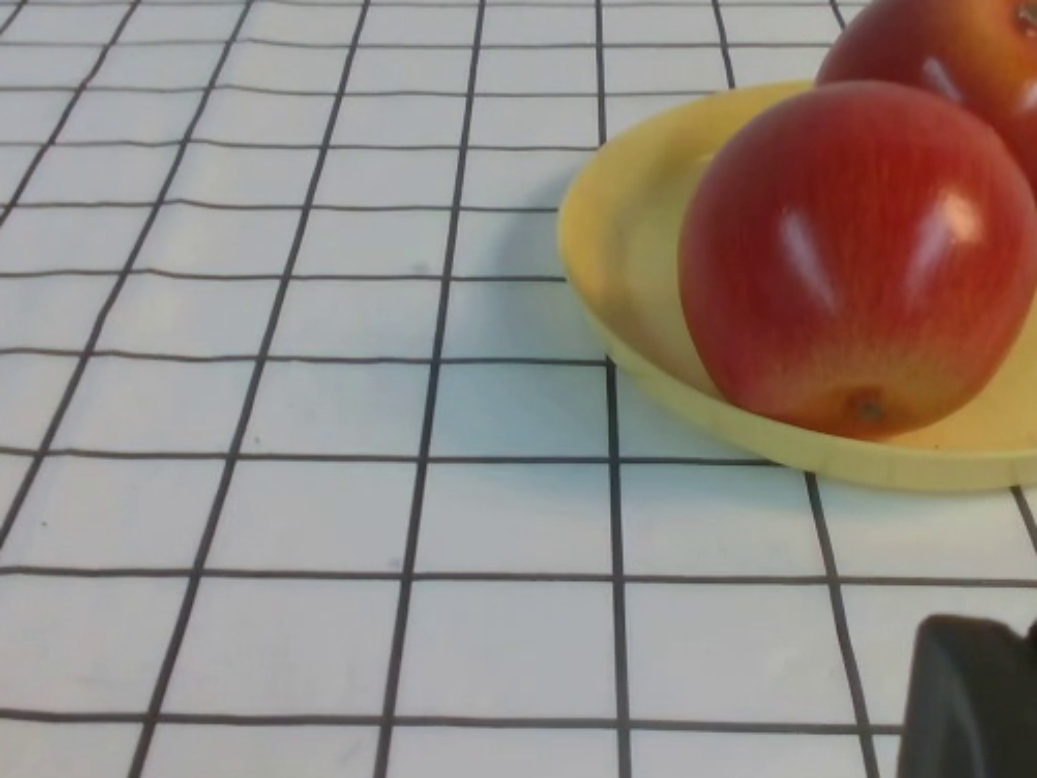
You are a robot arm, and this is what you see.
Operator: Give your best guess for how wide the apple at (860, 232) is. Give it in mm. Just the number.
Robot: 79
